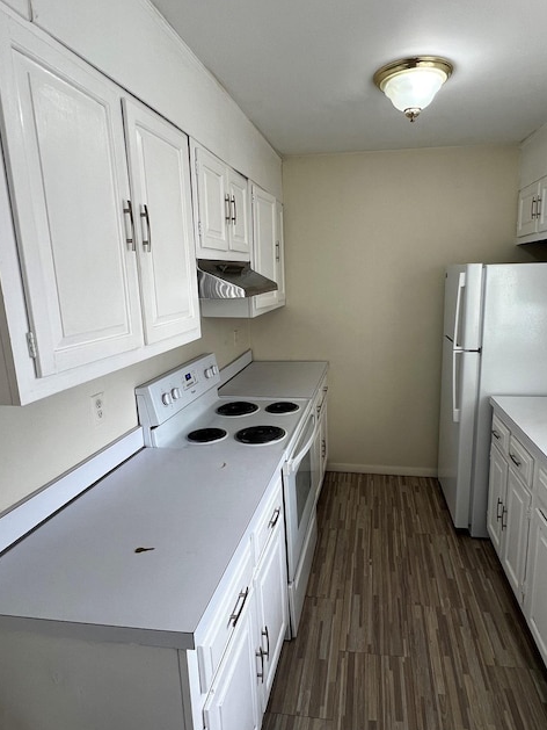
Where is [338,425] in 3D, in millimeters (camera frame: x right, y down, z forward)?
(549, 498, 3735)

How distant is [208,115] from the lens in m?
1.96

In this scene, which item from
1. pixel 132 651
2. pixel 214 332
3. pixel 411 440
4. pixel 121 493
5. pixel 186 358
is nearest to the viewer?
pixel 132 651

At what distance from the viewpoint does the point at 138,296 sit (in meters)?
1.42

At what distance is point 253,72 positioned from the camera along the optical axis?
1960mm

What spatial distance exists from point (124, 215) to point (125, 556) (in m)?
0.95

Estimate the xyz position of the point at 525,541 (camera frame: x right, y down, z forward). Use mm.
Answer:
(1159, 809, 2014)

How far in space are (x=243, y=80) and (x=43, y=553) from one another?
198 centimetres

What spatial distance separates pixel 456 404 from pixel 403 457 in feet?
3.55

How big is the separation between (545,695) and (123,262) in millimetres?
2218

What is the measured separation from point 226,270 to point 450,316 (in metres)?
1.48

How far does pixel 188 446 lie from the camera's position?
6.74ft

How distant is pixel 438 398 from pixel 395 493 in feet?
2.62

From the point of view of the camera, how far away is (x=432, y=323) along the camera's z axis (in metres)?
3.37

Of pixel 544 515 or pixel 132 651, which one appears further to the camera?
pixel 544 515

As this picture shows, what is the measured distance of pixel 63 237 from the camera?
1081 mm

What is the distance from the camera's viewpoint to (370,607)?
7.45ft

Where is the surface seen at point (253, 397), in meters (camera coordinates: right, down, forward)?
(-0.11, 0.20, 2.80)

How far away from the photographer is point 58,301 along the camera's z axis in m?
1.07

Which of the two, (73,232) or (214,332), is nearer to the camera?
(73,232)

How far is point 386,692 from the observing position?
1810 mm

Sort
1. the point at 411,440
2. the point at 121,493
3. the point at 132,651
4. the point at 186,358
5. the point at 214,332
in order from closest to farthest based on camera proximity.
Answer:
the point at 132,651 < the point at 121,493 < the point at 186,358 < the point at 214,332 < the point at 411,440

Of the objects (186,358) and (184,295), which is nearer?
(184,295)
